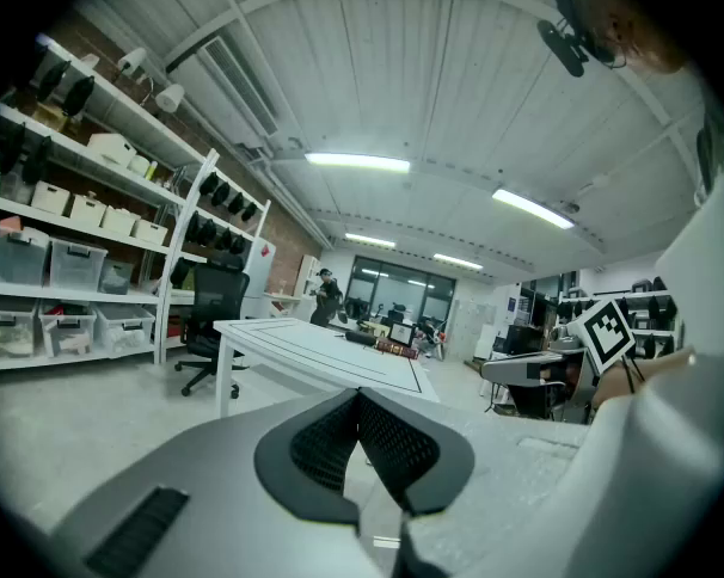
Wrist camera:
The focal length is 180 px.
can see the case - true
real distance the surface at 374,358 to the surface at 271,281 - 3.66 meters
